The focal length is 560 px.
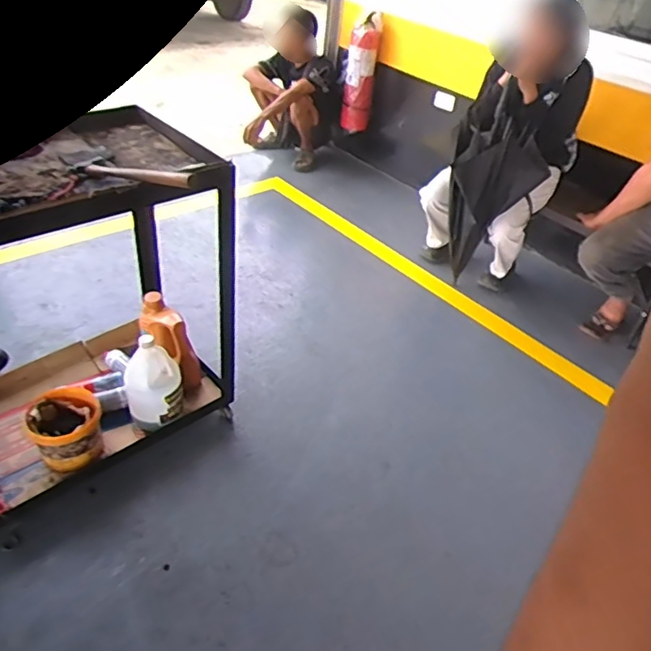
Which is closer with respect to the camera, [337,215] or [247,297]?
[247,297]

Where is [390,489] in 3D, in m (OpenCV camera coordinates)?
(0.183, 0.461, 1.567)

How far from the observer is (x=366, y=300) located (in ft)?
7.184

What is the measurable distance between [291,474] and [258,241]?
1.227 m

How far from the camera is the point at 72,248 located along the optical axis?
2229 mm

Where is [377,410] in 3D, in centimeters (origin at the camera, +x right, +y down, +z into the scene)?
(16.8, 27.5, 179.3)

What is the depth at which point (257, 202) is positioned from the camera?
8.878ft

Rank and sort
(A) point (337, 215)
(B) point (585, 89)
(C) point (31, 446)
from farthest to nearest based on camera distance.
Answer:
(A) point (337, 215) > (B) point (585, 89) > (C) point (31, 446)

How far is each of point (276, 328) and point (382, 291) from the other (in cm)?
49.6

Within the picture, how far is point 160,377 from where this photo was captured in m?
1.407

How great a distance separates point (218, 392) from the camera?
168.3 cm

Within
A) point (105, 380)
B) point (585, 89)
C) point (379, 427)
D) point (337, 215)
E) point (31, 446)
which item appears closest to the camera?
point (31, 446)

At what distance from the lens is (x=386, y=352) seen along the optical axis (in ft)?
6.501

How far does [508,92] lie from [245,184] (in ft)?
4.273

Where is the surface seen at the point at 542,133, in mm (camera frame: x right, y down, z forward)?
(759, -674, 1955)

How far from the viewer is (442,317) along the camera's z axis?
6.994 feet

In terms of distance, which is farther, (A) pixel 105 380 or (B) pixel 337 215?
(B) pixel 337 215

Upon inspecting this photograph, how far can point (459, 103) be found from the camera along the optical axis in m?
2.616

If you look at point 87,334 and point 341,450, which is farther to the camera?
point 87,334

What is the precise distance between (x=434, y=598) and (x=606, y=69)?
190.4 cm

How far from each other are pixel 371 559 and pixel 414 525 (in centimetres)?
16.8

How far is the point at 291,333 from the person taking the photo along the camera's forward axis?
198.8cm

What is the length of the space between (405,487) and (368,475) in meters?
0.108
